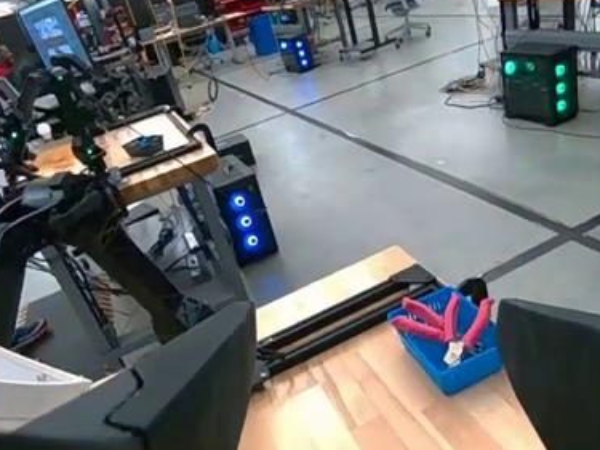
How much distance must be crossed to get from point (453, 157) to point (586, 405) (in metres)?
3.479

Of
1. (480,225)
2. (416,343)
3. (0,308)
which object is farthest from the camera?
(480,225)

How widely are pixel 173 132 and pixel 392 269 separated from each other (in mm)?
1589

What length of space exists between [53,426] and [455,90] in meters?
4.898

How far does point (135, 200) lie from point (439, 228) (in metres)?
1.538

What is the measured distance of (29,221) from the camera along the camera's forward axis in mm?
529

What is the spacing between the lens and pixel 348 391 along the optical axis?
72.9cm

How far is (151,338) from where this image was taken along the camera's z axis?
7.293 ft

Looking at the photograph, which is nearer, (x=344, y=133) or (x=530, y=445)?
(x=530, y=445)

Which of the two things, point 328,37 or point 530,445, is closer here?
point 530,445

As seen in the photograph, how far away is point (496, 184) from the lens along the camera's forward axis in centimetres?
292.4

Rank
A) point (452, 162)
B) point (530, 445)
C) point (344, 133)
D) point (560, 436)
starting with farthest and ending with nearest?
1. point (344, 133)
2. point (452, 162)
3. point (530, 445)
4. point (560, 436)

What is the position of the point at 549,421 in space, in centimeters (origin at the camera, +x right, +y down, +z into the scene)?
(4.1, 3.3, 8.3)

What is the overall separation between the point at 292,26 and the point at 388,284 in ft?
19.695

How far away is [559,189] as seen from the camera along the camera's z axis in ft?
8.828

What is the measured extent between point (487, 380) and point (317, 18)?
6.530 m

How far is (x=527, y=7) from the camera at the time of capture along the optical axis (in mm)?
3476

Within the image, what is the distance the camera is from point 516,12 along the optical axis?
3.585 m

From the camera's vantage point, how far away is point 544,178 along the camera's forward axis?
2834mm

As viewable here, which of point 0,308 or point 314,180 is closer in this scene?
point 0,308

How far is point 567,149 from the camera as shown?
3.070 m

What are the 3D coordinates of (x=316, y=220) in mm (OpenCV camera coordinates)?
(103, -28, 3143)

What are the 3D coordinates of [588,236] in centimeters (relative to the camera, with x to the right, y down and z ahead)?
(131.0, 5.0, 227.8)
